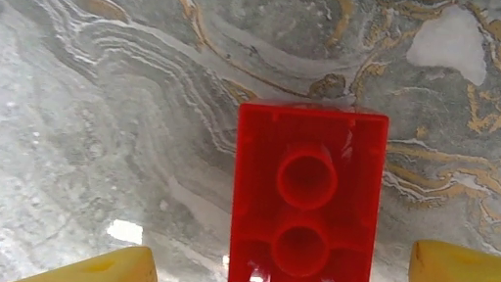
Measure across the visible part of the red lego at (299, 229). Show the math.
Physical size: about 3.1 cm
Opposite edges: (232, 225), (374, 235)
Size in the image = sqrt((374 - 232)^2 + (235 - 225)^2) = 142 px
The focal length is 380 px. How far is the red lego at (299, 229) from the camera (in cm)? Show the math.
Distance = focal length * physical size / size in the image = 380 * 3.1 / 142 = 8.3 cm
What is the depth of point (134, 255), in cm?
8.4
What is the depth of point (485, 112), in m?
0.101
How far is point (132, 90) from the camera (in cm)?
10.4
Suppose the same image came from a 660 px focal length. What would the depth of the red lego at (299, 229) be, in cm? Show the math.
Distance = focal length * physical size / size in the image = 660 * 3.1 / 142 = 14.4 cm
